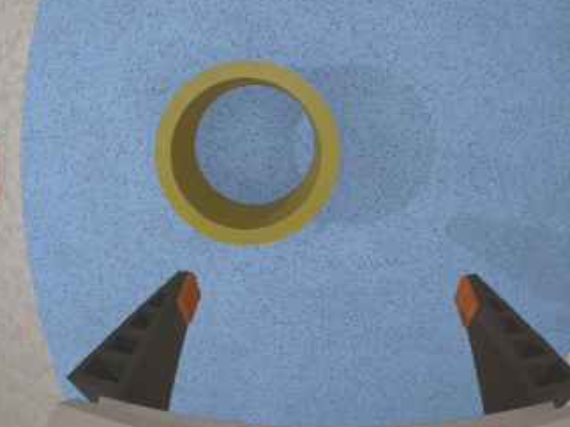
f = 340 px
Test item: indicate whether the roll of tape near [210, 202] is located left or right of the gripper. For the roll of tape near [210, 202], it's left.
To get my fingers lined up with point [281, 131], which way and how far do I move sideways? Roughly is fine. 3cm left or so.
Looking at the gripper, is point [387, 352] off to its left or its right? Looks like right.
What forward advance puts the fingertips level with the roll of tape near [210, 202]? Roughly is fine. It's 7cm.
